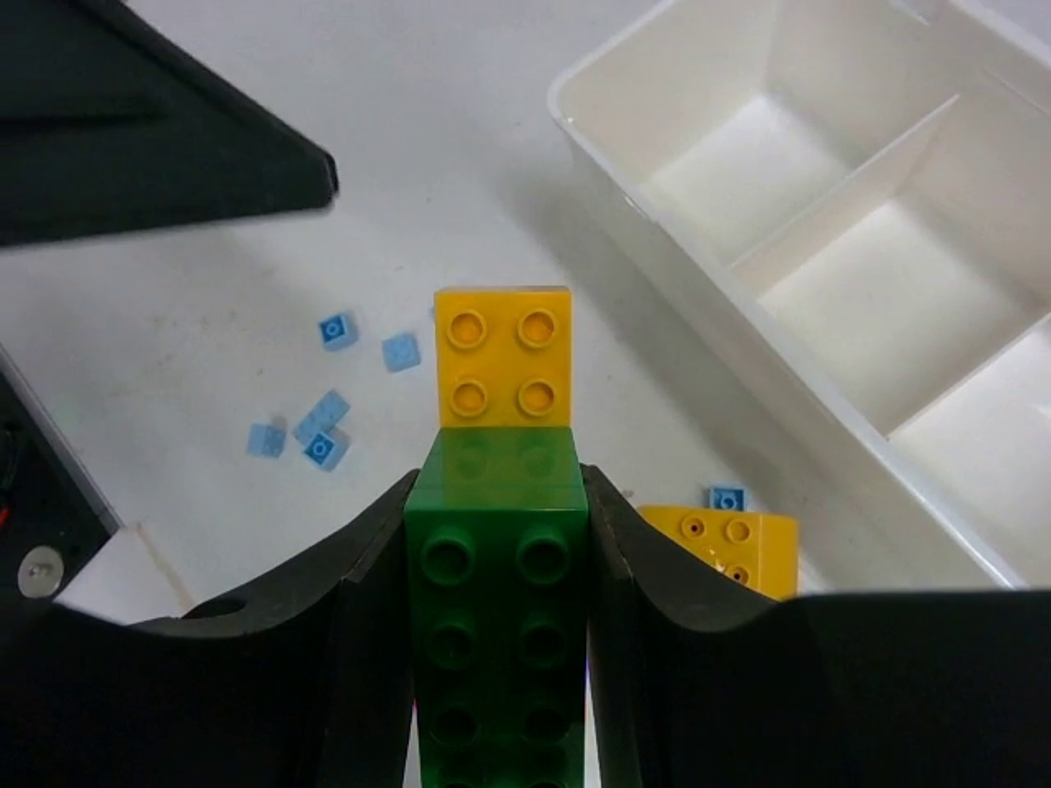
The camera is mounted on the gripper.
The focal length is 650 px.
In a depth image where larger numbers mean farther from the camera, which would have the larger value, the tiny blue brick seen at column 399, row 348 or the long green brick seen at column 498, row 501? The tiny blue brick
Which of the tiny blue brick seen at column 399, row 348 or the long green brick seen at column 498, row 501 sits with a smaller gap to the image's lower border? The long green brick
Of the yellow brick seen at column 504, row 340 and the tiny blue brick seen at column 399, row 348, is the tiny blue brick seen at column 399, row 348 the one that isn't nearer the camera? Yes
